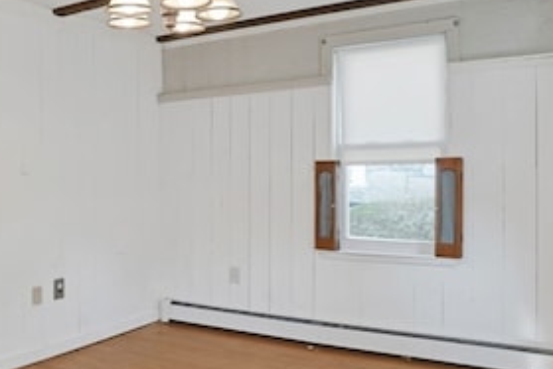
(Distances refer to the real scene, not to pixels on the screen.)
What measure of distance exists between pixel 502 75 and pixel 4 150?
351 centimetres

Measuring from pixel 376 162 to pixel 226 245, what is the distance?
59.1 inches

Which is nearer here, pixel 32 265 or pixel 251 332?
pixel 32 265

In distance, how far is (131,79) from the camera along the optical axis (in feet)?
17.8

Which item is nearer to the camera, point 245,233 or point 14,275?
point 14,275

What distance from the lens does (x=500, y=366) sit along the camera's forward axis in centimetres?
457

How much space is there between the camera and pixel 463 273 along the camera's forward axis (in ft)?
15.4

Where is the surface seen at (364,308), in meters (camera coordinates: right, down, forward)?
(0.64, 0.96, 4.97)

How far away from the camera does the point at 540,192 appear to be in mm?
4486

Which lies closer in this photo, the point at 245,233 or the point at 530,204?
the point at 530,204

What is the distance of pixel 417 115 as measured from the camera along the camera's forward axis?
4.83 meters

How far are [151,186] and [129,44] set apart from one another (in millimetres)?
1333

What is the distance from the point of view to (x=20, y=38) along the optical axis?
13.9 feet

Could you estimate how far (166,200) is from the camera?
5760 millimetres

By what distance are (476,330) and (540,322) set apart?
39 centimetres

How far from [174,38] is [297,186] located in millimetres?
1833

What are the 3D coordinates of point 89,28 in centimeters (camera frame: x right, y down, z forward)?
(-156, -130, 489)

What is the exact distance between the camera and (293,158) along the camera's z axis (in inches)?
205

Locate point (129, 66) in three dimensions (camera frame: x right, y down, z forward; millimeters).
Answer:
(-1342, -1076, 5394)

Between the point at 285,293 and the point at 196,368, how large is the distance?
1140 mm

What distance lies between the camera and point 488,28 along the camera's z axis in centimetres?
462
